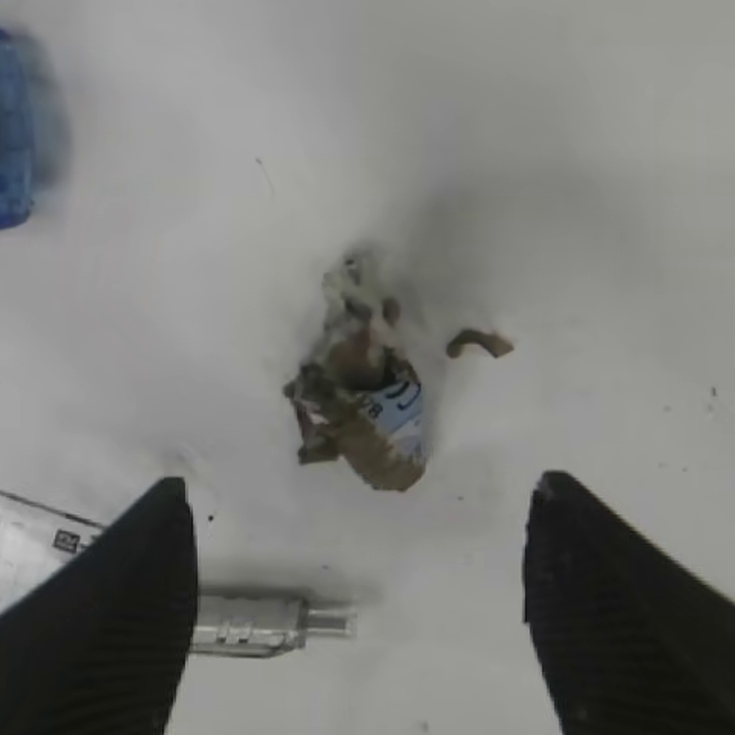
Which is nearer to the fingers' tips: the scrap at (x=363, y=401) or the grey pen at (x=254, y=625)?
closer: the scrap

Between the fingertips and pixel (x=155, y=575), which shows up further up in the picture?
the fingertips

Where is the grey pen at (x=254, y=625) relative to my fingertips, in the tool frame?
left 2.2 cm, then down 5.5 cm, then forward 2.8 cm

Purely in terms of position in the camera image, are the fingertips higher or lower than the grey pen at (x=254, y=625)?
higher

